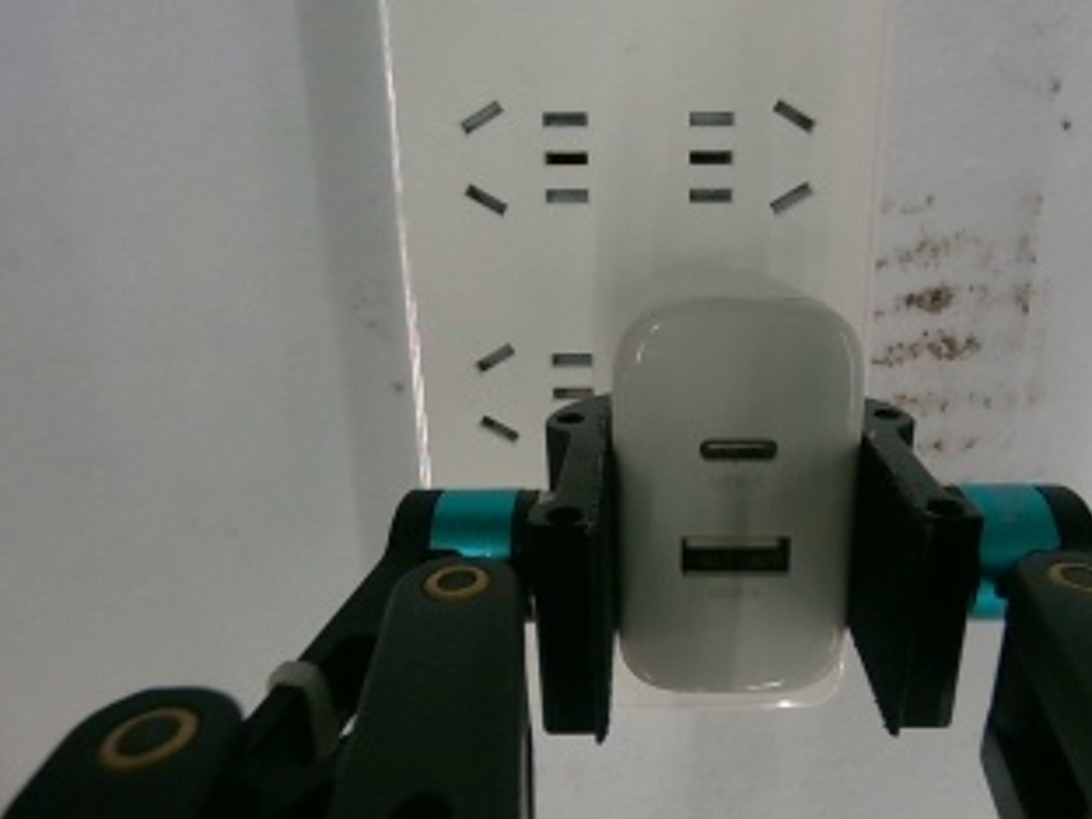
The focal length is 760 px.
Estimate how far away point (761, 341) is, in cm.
9.0
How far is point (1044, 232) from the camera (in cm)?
16.3
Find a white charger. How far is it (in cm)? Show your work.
Position in the image: (740, 358)
Edges: (620, 476), (850, 495)
Span in pixels = sqrt((850 - 620)^2 + (495 - 476)^2) = 231 px
Real span: about 2.9 cm
Distance from the camera = focal length * real span / span in pixels = 760 * 2.9 / 231 = 9.5 cm
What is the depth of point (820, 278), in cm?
13.7
